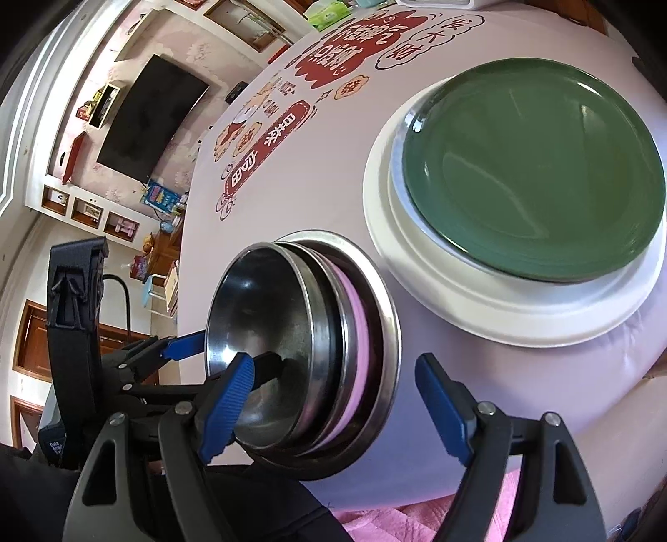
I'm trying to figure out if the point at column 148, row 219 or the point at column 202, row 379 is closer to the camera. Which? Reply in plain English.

The point at column 202, row 379 is nearer the lens.

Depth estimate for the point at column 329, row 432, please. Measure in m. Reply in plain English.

It's about 0.10 m away.

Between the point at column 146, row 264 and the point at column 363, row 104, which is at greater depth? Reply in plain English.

The point at column 146, row 264 is further.

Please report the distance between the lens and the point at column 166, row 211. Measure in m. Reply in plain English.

The depth is 2.03 m.

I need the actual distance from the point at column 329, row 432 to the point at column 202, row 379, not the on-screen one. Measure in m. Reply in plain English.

It's about 0.27 m.

